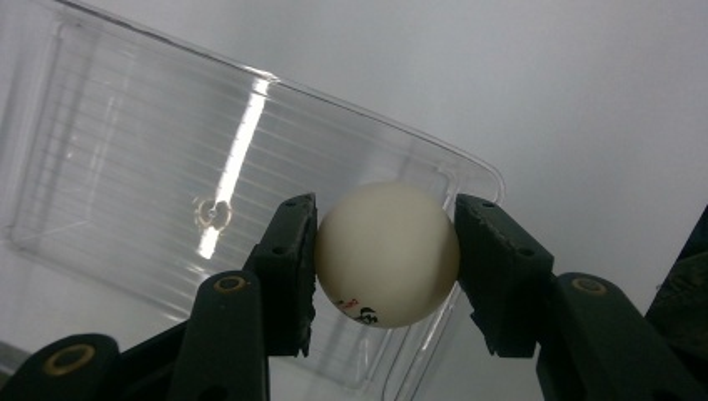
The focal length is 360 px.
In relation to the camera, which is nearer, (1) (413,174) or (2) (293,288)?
(2) (293,288)

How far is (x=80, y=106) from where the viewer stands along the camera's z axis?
0.727 ft

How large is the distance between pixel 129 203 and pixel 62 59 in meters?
0.095

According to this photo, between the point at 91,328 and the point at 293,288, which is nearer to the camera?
the point at 293,288

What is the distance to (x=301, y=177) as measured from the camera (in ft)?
0.699

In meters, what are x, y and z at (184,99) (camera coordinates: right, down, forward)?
(-0.101, -0.060, 0.214)

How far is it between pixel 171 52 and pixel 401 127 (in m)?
0.142

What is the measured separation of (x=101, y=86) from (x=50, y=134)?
47mm

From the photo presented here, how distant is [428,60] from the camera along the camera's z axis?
0.658 ft

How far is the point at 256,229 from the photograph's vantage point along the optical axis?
0.722 feet

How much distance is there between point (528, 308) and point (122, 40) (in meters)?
0.252

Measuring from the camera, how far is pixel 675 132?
0.195 m

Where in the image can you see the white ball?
(386, 253)

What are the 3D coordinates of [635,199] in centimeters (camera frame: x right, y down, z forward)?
(15.7, -0.1, 20.1)

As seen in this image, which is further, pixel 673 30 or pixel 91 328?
pixel 91 328

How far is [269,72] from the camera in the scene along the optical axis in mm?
209

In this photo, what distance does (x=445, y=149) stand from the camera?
20.5cm

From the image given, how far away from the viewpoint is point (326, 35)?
0.204 metres
